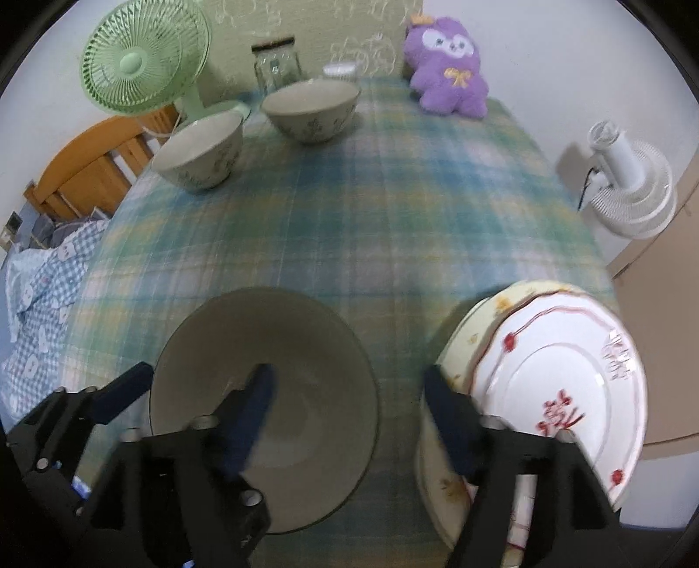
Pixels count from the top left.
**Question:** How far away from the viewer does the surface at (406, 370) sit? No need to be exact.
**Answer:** roughly 19 cm

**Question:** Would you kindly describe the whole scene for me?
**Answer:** A table with a checked cloth holds a large grey round dish, some stacked plates with floral designs and two smaller bowls. A fan, a glass jar and a soft toy stand toward the back, with another fan on the right. Dark gripper parts are visible along the bottom of the view.

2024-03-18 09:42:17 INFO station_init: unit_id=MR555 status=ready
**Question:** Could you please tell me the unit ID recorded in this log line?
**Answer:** The unit ID is MR555.

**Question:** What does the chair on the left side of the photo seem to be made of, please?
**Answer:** The chair seems to be made of wood.

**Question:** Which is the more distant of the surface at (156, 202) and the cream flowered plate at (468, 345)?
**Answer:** the surface at (156, 202)

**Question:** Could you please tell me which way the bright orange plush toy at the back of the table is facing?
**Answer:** The plush toy is actually purple, and it is facing toward the camera.

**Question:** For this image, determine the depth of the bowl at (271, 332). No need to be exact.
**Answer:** roughly 15 cm

